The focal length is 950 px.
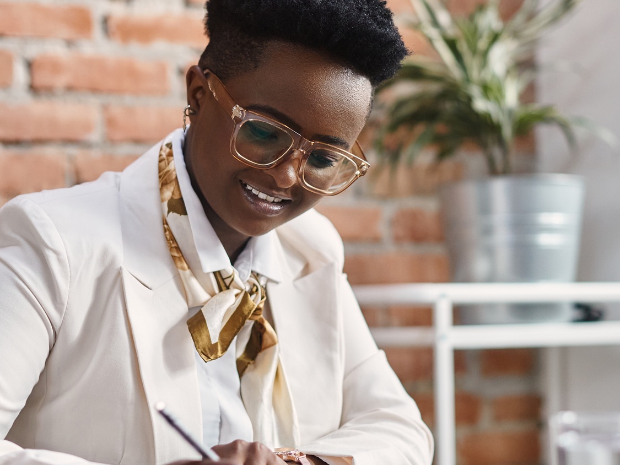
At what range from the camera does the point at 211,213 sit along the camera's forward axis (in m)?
1.40

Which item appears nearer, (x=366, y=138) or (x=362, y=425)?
(x=362, y=425)

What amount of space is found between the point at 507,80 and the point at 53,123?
1009 mm

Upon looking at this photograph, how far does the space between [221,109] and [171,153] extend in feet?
0.45

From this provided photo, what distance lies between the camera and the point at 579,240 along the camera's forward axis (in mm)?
2369

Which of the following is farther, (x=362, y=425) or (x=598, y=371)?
(x=598, y=371)

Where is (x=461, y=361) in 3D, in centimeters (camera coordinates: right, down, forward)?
(38, 32, 236)

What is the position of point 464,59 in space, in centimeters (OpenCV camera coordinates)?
(35, -39, 212)

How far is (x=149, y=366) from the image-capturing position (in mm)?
1212

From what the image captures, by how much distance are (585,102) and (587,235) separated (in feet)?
1.10

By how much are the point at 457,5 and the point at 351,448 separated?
1.52m

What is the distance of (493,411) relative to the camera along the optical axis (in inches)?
93.7

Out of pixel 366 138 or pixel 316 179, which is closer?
pixel 316 179

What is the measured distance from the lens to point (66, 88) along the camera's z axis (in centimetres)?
199

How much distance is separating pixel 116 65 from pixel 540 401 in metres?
1.35

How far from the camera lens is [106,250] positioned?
49.0 inches

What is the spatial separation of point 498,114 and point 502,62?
140 millimetres

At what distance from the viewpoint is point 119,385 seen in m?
1.21

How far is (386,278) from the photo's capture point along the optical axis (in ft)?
7.42

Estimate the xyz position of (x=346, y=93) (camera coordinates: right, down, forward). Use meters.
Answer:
(0.05, -0.19, 1.30)

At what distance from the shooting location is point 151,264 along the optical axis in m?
1.27
